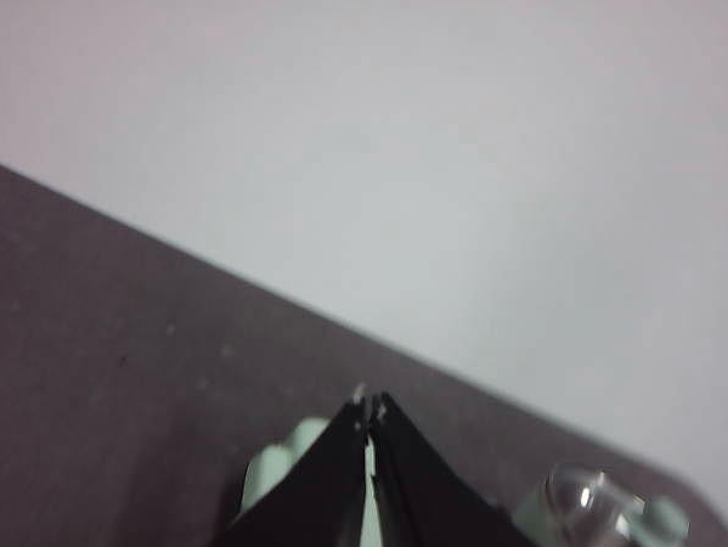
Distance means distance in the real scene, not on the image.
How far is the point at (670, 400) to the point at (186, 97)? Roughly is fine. about 937 mm
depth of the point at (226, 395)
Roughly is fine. about 544 mm
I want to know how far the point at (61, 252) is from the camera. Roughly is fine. about 596 mm
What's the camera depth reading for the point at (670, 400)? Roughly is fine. about 989 mm
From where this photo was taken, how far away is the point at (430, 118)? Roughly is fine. about 731 mm
